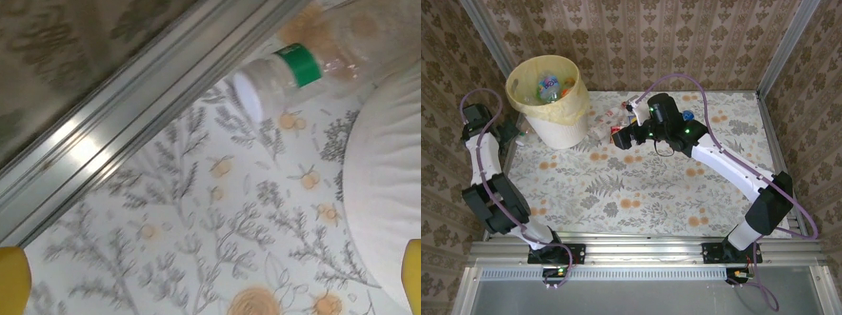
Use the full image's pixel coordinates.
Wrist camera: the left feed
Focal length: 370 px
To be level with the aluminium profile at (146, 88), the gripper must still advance 19.7 cm.
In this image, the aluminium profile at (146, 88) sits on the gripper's left.
